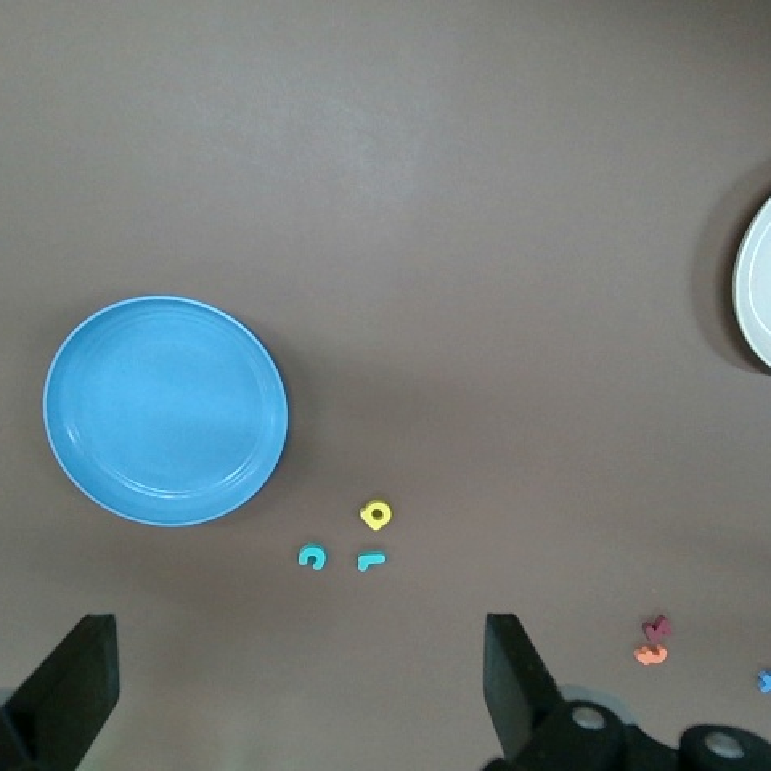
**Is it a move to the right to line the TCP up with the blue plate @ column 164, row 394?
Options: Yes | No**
No

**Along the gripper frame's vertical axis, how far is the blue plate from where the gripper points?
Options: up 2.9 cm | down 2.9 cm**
up 2.9 cm

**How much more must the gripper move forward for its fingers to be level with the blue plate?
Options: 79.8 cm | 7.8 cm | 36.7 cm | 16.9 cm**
36.7 cm

